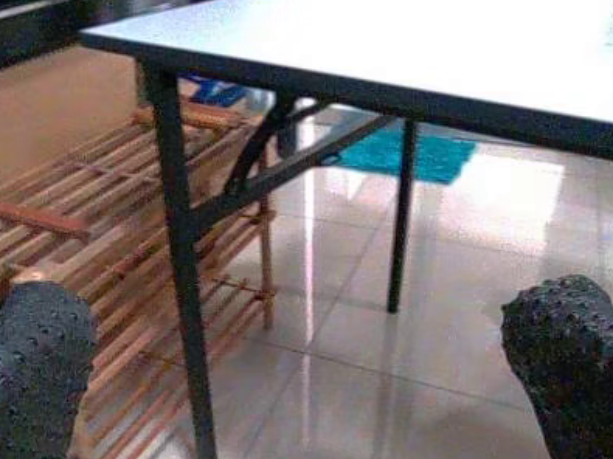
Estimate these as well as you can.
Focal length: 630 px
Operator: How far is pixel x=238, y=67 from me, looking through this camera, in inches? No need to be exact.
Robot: 22 inches.
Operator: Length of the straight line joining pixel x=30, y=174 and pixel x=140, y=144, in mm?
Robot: 180 millimetres.
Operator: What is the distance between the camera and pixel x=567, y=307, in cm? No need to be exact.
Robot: 9 centimetres.
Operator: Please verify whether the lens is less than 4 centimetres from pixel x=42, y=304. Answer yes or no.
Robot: No.
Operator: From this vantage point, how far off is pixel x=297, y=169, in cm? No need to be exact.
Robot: 89 centimetres.
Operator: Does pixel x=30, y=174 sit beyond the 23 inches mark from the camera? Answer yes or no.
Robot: Yes.
